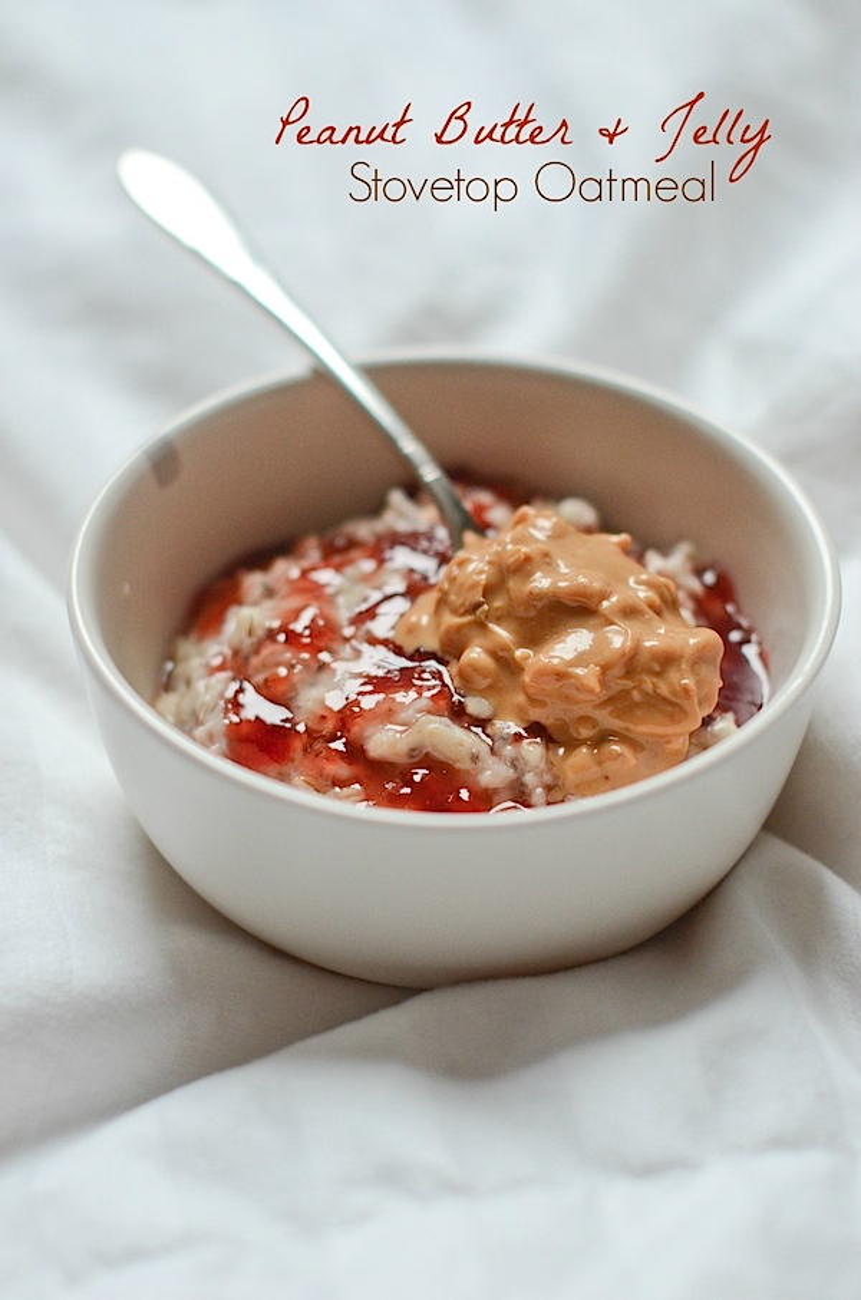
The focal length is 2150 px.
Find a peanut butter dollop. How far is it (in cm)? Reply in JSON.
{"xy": [573, 646], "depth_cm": 38.2}
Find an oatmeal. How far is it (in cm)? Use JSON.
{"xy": [465, 657], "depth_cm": 38.9}
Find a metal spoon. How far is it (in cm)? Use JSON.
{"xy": [264, 290], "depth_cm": 45.6}
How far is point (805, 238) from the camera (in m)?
0.508
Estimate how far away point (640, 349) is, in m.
0.513
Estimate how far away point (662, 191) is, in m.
0.518
